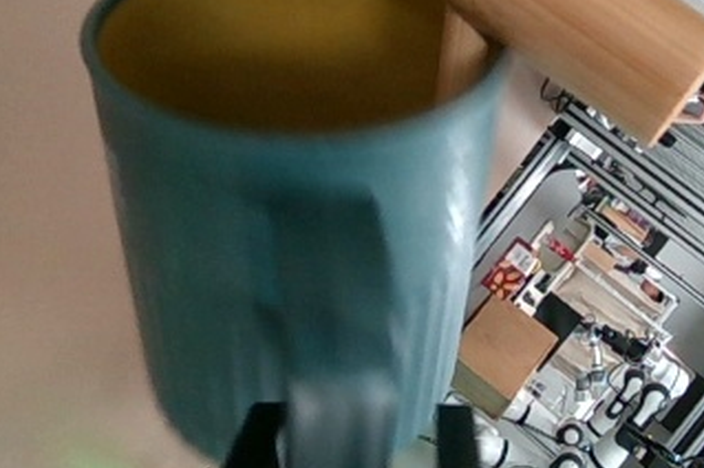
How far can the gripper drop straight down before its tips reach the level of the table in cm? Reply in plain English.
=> The drop is 28.2 centimeters.
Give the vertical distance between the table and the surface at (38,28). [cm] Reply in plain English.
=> It's 0.0 centimeters up.
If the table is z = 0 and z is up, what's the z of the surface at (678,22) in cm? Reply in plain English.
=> It's 28.0 centimeters up.
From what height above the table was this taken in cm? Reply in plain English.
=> It's 29.5 centimeters up.
